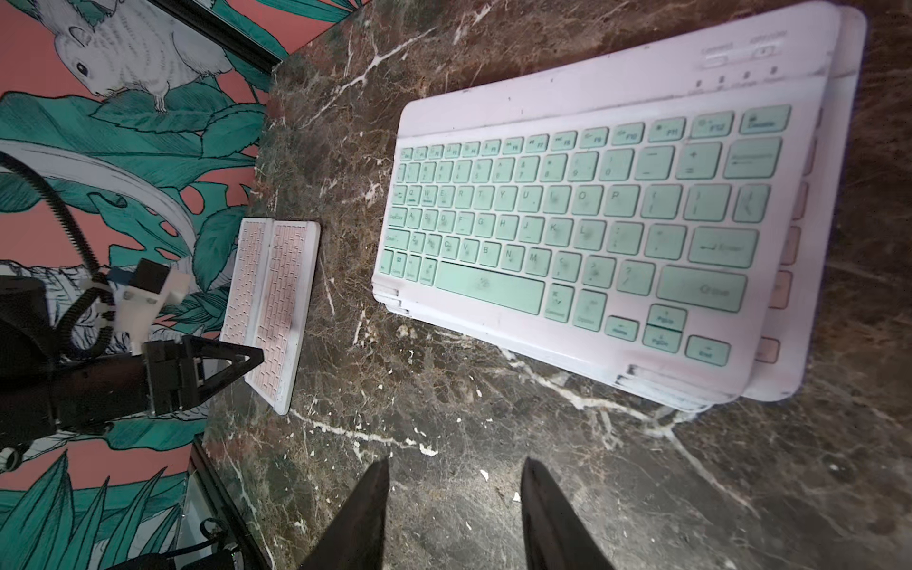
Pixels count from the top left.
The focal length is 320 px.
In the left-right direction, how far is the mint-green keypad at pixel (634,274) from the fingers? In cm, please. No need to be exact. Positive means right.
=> 8
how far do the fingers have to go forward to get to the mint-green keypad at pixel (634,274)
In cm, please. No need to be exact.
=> 7
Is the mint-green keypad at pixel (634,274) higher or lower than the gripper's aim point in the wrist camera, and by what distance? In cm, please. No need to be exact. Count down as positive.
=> -3
